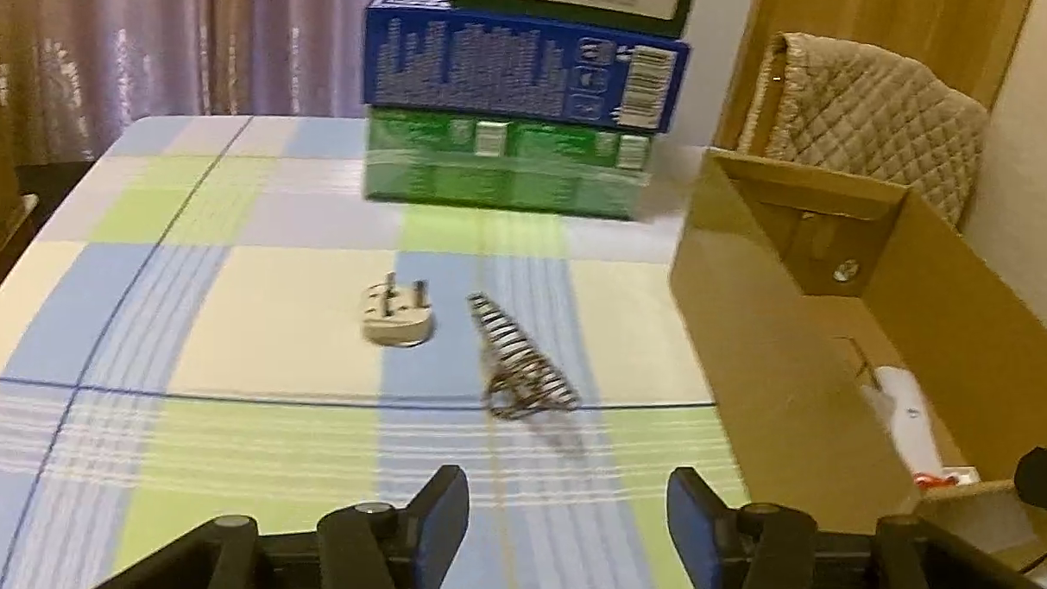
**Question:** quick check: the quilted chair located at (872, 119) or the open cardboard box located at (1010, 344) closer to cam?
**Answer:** The open cardboard box is nearer.

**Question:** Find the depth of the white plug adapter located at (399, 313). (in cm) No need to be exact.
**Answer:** Roughly 44 centimeters from the viewpoint.

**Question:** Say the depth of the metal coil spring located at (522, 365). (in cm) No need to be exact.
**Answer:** I'd estimate 39 centimeters.

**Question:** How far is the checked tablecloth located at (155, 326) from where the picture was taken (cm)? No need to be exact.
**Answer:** Somewhere near 40 centimeters.

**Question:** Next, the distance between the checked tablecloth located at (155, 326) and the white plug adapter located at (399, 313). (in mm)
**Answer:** About 187 millimeters, straight-line.

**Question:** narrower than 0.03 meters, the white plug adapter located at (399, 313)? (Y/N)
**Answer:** N

